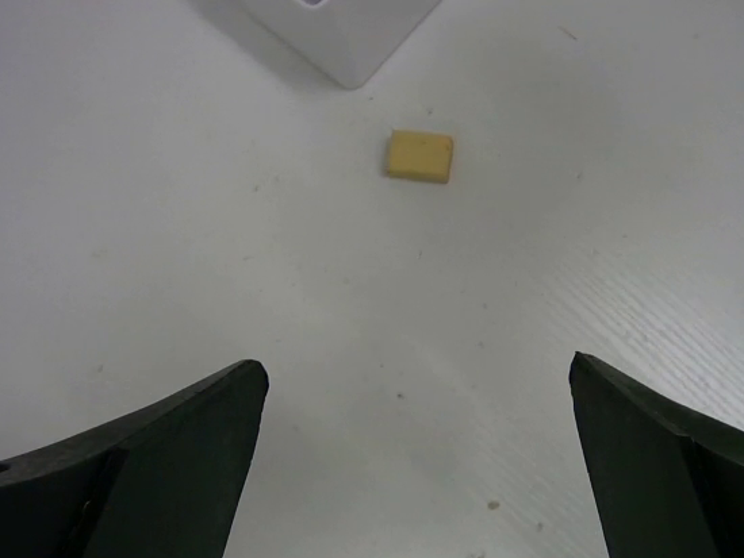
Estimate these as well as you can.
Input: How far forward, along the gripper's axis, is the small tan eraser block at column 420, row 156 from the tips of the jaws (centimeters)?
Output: 15.4 cm
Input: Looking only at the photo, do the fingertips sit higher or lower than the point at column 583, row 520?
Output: Higher
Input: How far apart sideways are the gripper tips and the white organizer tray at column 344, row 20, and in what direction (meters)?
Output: Left by 0.035 m
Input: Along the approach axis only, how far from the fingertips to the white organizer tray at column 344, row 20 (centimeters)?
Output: 17.1 cm
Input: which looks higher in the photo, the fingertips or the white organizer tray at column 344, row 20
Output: The white organizer tray at column 344, row 20
